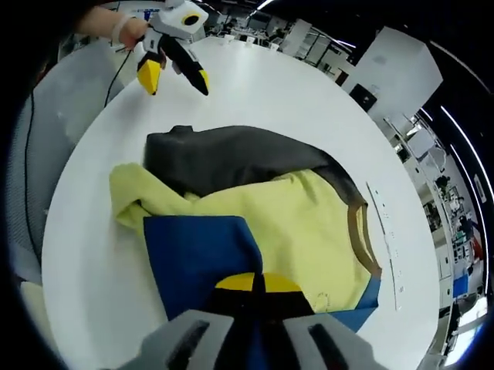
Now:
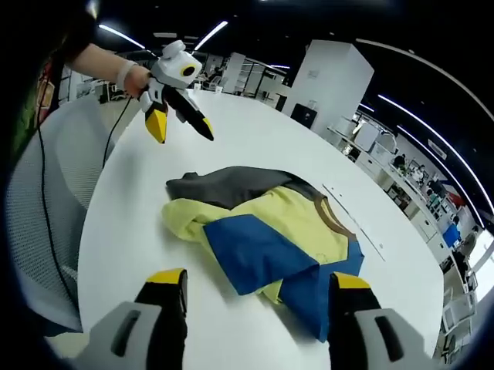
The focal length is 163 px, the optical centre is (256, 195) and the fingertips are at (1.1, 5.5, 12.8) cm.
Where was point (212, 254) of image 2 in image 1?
[150, 268]
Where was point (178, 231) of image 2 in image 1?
[116, 212]
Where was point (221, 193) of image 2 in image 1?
[196, 168]
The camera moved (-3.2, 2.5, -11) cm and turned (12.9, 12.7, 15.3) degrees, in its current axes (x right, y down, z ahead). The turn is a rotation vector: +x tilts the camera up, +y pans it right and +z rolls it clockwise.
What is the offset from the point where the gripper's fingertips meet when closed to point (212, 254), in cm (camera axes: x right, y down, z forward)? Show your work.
In image 1: (150, 268)
Lens distortion: too large to triangulate
Depth by eye ~ 17.1 cm
Right of the camera ~ -4.9 cm
Down from the camera ~ 6.7 cm
Offset = (right, down, depth) - fingertips = (-4.9, 6.7, 17.1) - (1.1, 5.5, 12.8) = (-6.0, 1.2, 4.3) cm
If I closed now, would that point be between the fingertips? no
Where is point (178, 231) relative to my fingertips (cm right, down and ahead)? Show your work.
In image 1: (116, 212)
Lens distortion: too large to triangulate
Depth by eye ~ 16.3 cm
Right of the camera ~ -8.6 cm
Down from the camera ~ 4.0 cm
Offset = (right, down, depth) - fingertips = (-8.6, 4.0, 16.3) - (1.1, 5.5, 12.8) = (-9.7, -1.5, 3.5) cm
If I closed now, would that point be between the fingertips? no
